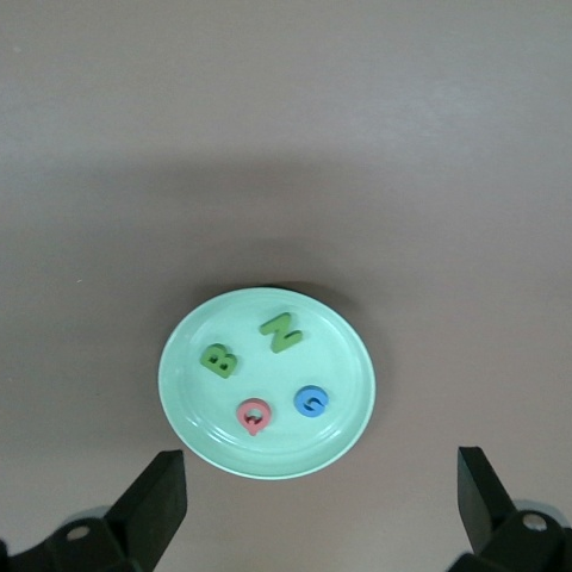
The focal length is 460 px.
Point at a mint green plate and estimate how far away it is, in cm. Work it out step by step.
Pixel: (268, 362)
Edge pixels: (159, 383), (374, 383)
Size in pixels = 374 - 159 = 215 px
True size: about 19.6 cm
Depth = focal length * true size / size in pixels = 460 * 19.6 / 215 = 41.9 cm
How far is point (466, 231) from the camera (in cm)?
40.9
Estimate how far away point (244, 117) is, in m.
0.378
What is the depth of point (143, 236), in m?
0.406
